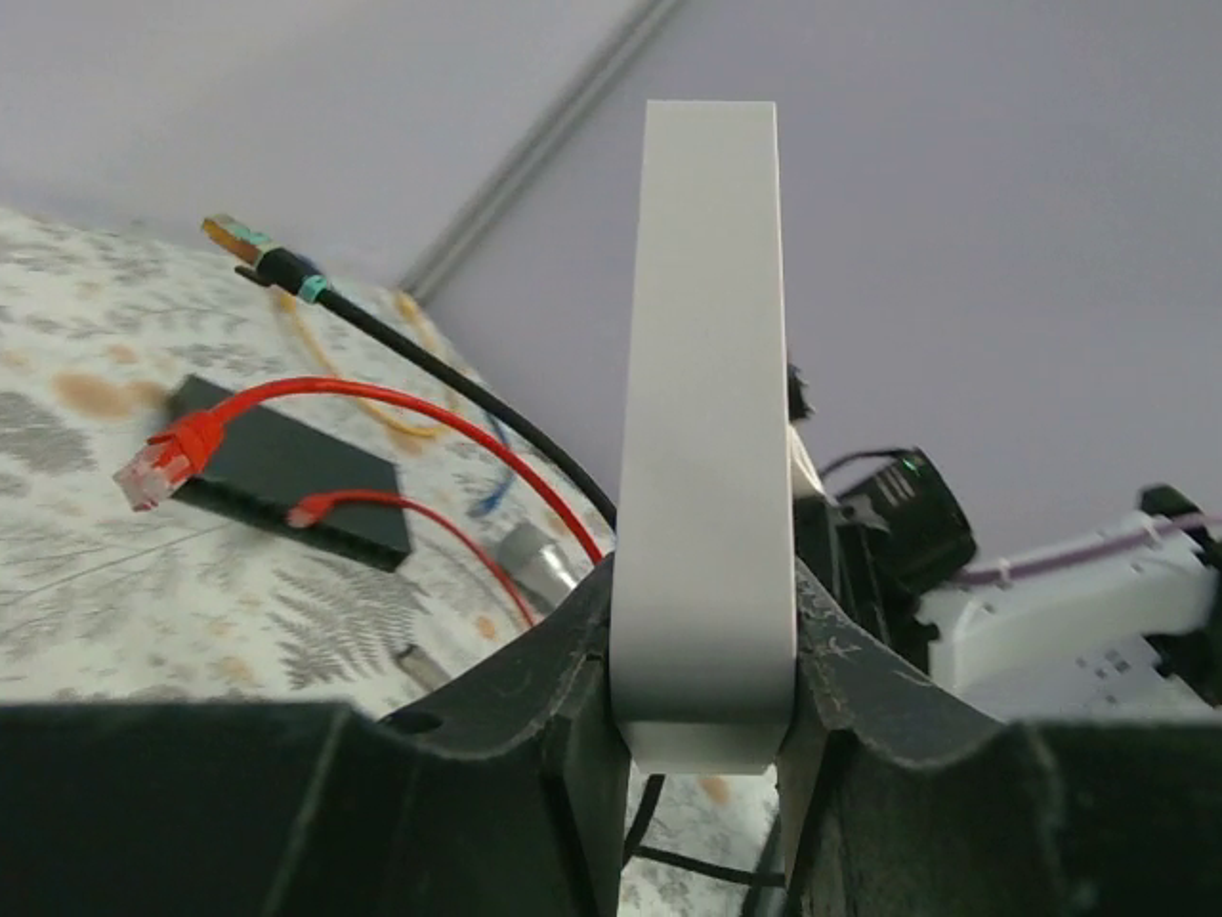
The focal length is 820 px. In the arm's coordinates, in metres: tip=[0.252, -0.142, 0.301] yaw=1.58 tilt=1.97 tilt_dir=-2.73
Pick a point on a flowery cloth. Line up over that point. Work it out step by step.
Flowery cloth: at (75, 600)
Going straight down, the gripper lands: below the image
Error right in the image ≈ -0.141 m
Error up in the image ≈ 0.213 m
Image right, in the arm's axes = (cos(yaw), sin(yaw)) = (cos(1.58), sin(1.58)) = (-0.009, 1.000)
Image up, in the arm's axes = (-sin(yaw), cos(yaw)) = (-1.000, -0.009)
Move = error right × image right + error up × image up = -0.141 × (-0.009, 1.000) + 0.213 × (-1.000, -0.009) = (-0.212, -0.143) m
Target = tip + move = (0.252, -0.142) + (-0.212, -0.143) = (0.040, -0.285) m
Length of the move = √((-0.212)² + (-0.143)²) = 0.256 m
Lined up before the move (within 0.02 m)? 0.256 ≥ 0.02, so no
